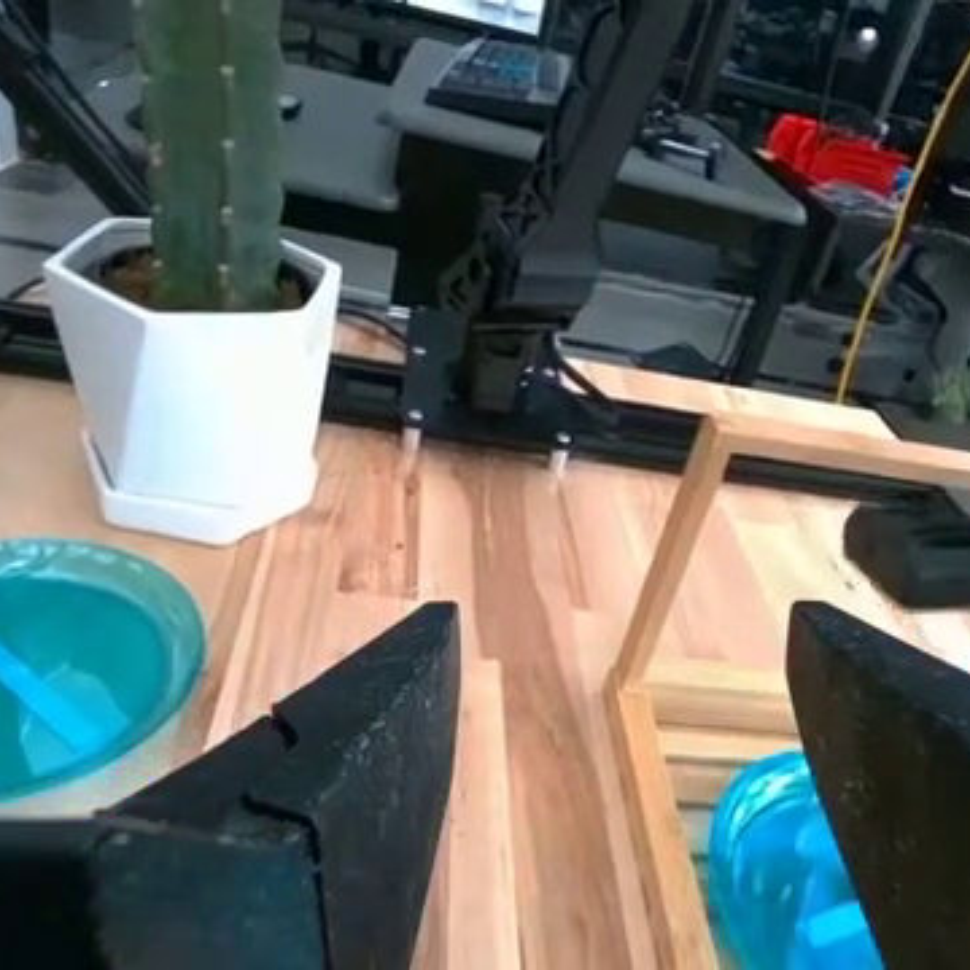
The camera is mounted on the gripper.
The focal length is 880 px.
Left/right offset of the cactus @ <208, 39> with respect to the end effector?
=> My estimate is 15.9 cm to the left.
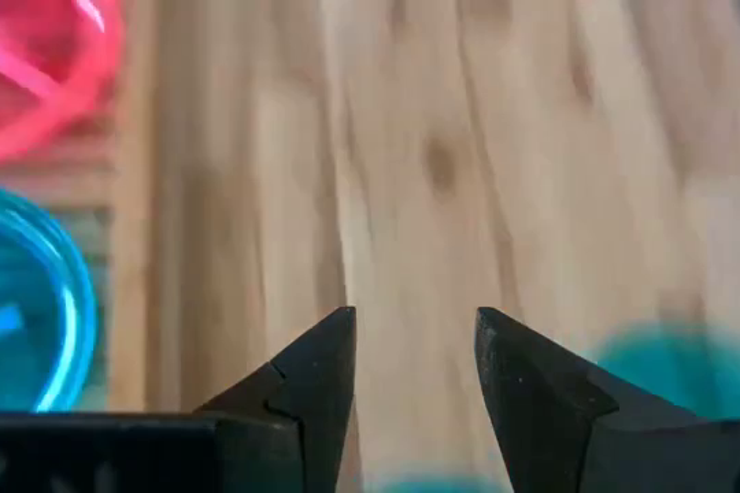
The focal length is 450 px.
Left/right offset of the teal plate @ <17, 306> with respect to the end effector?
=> My estimate is 19.4 cm to the left.
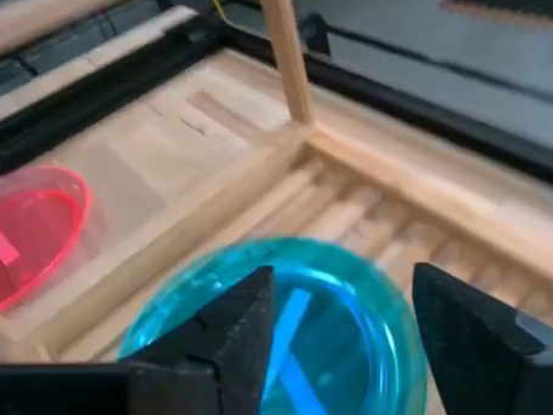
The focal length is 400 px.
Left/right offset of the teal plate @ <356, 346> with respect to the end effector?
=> My estimate is 1.5 cm to the right.
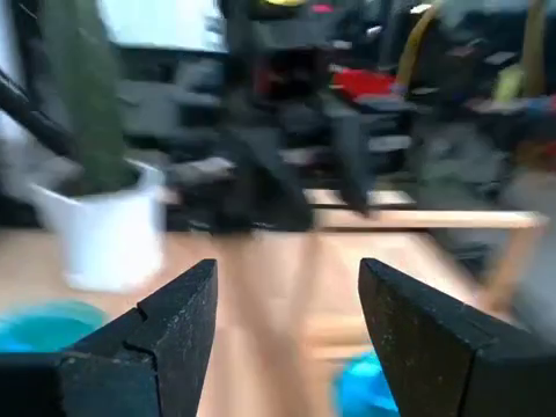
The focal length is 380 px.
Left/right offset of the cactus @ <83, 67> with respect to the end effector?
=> My estimate is 19.0 cm to the left.
